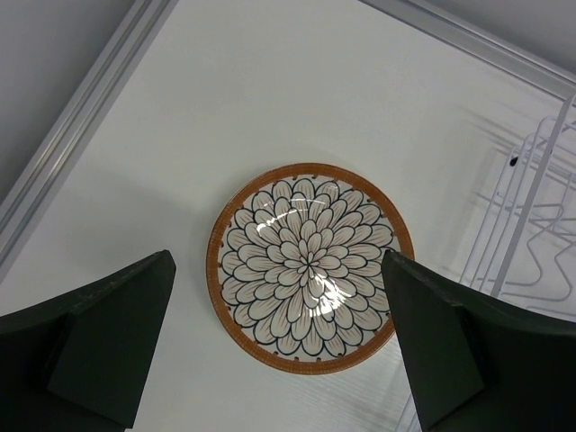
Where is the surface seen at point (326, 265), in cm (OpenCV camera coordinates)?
(3.6, 5.1, 36.4)

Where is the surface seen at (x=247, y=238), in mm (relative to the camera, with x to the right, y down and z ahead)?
(-45, 23, 361)

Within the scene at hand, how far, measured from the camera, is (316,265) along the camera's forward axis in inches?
14.31

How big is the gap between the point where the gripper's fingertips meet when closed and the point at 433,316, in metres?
0.069

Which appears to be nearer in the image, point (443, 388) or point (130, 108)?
point (443, 388)

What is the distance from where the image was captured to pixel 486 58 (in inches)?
16.93

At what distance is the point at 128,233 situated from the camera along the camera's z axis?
0.365 meters

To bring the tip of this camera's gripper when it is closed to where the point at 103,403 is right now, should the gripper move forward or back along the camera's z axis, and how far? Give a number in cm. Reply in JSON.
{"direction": "back", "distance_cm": 5.4}

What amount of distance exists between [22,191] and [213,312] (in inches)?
9.39

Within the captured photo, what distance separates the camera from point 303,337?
345 mm

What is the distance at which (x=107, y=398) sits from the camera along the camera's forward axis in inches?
3.85

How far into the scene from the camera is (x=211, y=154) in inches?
15.18

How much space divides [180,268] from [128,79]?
221 mm

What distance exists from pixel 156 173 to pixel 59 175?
101mm

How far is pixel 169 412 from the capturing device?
0.339 metres

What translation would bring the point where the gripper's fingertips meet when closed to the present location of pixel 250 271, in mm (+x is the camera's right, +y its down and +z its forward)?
(-34, 37, 208)

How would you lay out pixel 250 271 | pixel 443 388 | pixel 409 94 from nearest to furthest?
pixel 443 388 → pixel 250 271 → pixel 409 94

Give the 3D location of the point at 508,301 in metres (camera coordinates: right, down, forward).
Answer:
(0.239, 0.093, 0.384)

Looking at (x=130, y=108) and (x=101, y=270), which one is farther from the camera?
(x=130, y=108)

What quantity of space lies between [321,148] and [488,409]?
0.343 m

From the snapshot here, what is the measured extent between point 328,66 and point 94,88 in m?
0.267

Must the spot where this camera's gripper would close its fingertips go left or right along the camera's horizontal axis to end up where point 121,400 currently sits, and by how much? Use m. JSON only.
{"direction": "left", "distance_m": 0.045}

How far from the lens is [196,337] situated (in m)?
0.353

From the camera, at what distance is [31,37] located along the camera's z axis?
1.193 ft

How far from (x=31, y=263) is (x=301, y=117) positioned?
0.321 m

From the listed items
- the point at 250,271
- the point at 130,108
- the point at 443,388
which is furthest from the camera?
the point at 130,108
